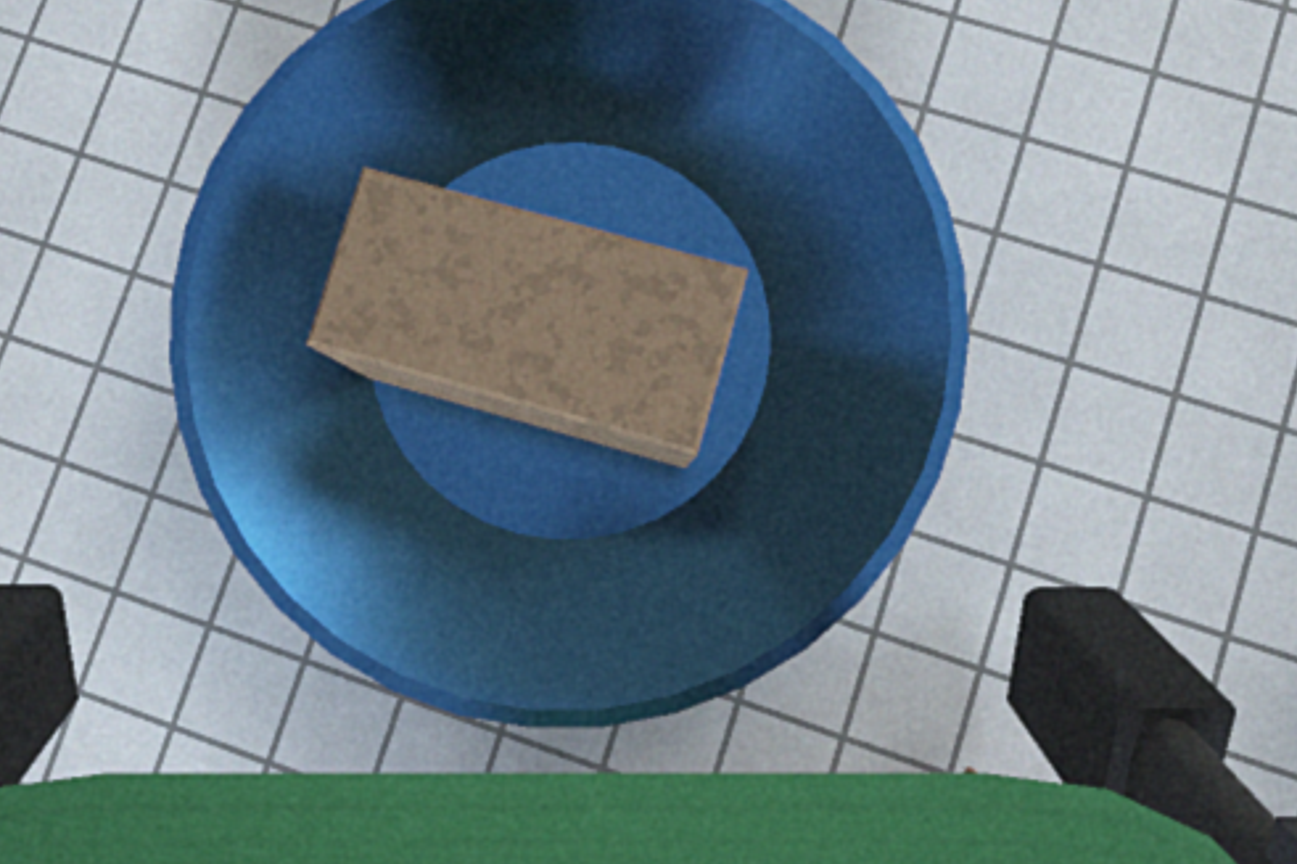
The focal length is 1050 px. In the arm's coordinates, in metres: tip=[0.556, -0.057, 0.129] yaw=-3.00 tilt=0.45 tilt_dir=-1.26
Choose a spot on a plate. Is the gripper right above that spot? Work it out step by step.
Plate: pixel (529, 516)
Where the gripper would land: (588, 588)
Error right in the picture ≈ -0.011 m
Error up in the picture ≈ 0.013 m
Picture right, in the arm's axes = (cos(yaw), sin(yaw)) = (cos(-3.00), sin(-3.00)) = (-0.990, -0.141)
Picture up, in the arm's axes = (-sin(yaw), cos(yaw)) = (0.141, -0.990)
Move = error right × picture right + error up × picture up = -0.011 × (-0.990, -0.141) + 0.013 × (0.141, -0.990) = (0.013, -0.011) m
New position = tip + move = (0.556, -0.057) + (0.013, -0.011) = (0.569, -0.068) m
Length of the move = √(0.013² + (-0.011)²) = 0.017 m
Lined up (within 0.02 m)? 0.017 < 0.02, so yes
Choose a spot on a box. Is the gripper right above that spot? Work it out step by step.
Box: pixel (529, 315)
Where the gripper would land: (588, 588)
Error right in the picture ≈ -0.008 m
Error up in the picture ≈ 0.044 m
Picture right, in the arm's axes = (cos(yaw), sin(yaw)) = (cos(-3.00), sin(-3.00)) = (-0.990, -0.141)
Picture up, in the arm's axes = (-sin(yaw), cos(yaw)) = (0.141, -0.990)
Move = error right × picture right + error up × picture up = -0.008 × (-0.990, -0.141) + 0.044 × (0.141, -0.990) = (0.014, -0.042) m
New position = tip + move = (0.556, -0.057) + (0.014, -0.042) = (0.570, -0.099) m
Length of the move = √(0.014² + (-0.042)²) = 0.044 m
Lined up (within 0.02 m)? 0.044 ≥ 0.02, so no
